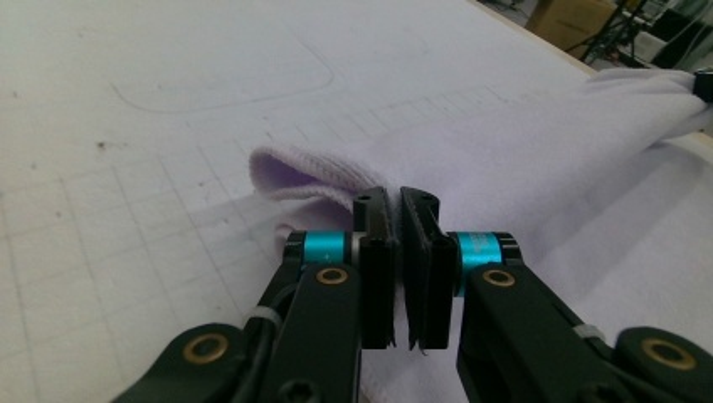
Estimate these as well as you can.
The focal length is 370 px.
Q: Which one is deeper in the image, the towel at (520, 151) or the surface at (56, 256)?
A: towel at (520, 151)
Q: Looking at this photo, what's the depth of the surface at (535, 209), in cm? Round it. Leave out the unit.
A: 17
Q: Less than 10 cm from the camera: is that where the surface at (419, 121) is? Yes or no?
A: No.
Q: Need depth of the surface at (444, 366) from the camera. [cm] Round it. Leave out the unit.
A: 13
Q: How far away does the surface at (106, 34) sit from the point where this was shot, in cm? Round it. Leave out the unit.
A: 24
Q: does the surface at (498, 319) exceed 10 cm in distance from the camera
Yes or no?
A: No.
